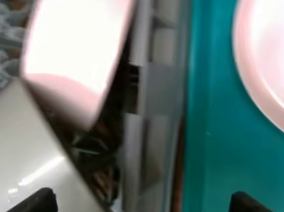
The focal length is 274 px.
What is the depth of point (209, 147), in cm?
24.7
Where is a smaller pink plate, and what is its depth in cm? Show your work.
Position in the image: (80, 39)
Opposite edges: (28, 22), (122, 53)
Apparent size = √((122 − 28)² + (53 − 22)²) = 99 px
Actual size ≈ 5.5 cm
Distance = focal length × actual size ÷ apparent size = 274 × 5.5 ÷ 99 = 15.2 cm
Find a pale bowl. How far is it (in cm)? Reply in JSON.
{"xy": [17, 156], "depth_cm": 12.9}
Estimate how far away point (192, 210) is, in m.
0.247
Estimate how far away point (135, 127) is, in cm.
16.4
